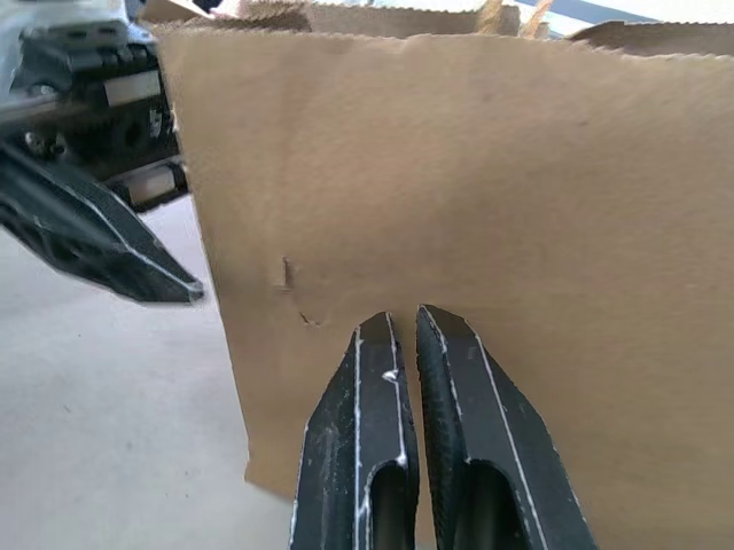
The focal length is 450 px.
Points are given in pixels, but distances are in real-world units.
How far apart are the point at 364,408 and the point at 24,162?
11.1 cm

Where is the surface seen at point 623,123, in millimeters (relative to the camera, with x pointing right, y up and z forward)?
(43, 25, 74)

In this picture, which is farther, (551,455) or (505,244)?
(505,244)

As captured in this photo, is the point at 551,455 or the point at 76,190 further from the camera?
the point at 76,190

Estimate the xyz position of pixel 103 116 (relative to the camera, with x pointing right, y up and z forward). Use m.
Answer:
(-0.078, 0.048, 0.135)

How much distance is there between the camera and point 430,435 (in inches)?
2.81

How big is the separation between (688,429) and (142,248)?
0.431 ft

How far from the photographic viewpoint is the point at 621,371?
0.092 m

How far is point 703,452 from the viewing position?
3.83 inches

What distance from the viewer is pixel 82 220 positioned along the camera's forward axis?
108 mm

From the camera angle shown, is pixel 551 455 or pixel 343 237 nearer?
pixel 551 455

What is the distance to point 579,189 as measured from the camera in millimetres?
81

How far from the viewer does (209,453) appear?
17.8cm

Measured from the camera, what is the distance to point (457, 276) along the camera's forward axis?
0.306ft

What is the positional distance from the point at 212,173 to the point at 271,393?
6.5 centimetres

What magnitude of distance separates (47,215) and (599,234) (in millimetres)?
122

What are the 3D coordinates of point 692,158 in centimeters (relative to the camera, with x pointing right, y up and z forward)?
(5.5, 1.9, 7.4)

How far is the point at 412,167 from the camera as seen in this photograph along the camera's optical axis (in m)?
0.087

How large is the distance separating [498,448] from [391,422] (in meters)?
0.015

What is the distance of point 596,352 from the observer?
0.092 meters

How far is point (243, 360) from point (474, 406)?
82 mm
